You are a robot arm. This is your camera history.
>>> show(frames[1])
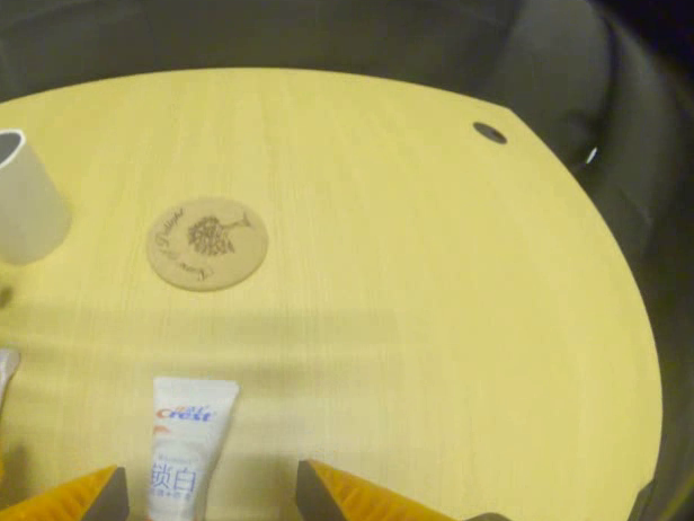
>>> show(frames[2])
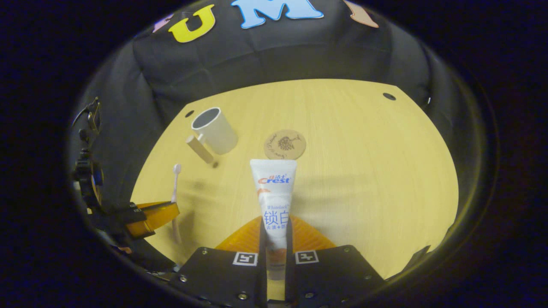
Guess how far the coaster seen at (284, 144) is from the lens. Approximately 305 mm.
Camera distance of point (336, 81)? Approximately 438 mm.
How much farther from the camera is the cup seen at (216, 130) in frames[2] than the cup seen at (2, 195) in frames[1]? 114 mm.
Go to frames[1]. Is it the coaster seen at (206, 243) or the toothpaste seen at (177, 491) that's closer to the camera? The toothpaste.
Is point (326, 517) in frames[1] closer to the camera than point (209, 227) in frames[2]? Yep.
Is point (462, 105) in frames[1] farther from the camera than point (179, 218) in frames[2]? Yep.
